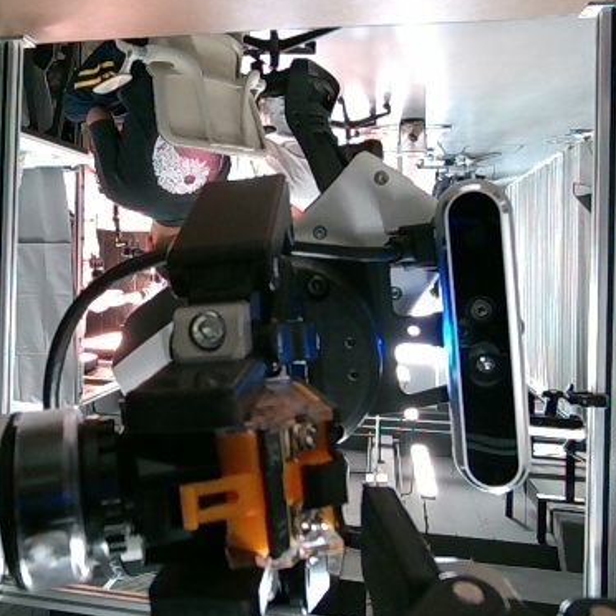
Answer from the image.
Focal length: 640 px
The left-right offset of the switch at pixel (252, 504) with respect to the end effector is 0.02 m to the right.
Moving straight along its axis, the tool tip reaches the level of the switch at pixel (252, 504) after 0.02 m.
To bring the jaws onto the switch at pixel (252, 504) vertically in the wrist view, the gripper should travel 0.01 m down.
